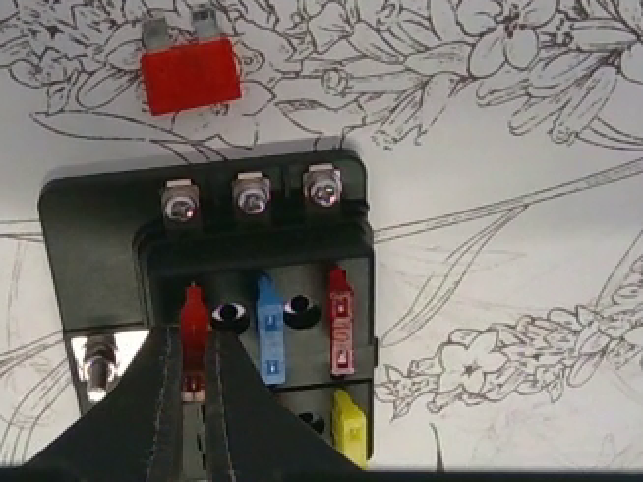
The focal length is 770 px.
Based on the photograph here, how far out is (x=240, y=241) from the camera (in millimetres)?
160

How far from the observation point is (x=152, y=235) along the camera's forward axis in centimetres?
16.1

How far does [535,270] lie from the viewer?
0.635 feet

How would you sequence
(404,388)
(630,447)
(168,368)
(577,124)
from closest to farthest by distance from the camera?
(168,368)
(577,124)
(404,388)
(630,447)

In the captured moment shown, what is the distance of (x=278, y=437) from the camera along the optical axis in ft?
0.29

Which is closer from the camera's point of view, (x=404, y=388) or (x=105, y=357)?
(x=105, y=357)

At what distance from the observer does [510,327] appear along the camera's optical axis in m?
0.20

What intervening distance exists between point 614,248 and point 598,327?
0.02m

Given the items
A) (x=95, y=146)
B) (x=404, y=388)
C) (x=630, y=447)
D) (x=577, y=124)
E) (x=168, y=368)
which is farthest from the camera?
(x=630, y=447)

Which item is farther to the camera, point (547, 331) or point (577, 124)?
point (547, 331)

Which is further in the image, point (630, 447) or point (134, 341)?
point (630, 447)

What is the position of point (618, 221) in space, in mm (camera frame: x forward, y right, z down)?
(192, 69, -5)

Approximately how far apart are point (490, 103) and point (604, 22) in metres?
0.03

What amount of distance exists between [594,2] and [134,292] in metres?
0.11

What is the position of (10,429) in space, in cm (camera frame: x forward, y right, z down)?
(18.5, -7.8, 4.8)

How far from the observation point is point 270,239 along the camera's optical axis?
161 mm

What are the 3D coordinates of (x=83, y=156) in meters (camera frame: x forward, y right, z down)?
(0.159, -0.051, -0.018)

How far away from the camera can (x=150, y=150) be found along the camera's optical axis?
16.1 cm

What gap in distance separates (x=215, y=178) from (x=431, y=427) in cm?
9.4

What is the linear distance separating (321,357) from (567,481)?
5.24 inches

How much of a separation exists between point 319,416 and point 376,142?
0.06 meters

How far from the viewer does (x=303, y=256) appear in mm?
158

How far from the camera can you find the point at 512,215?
186 mm
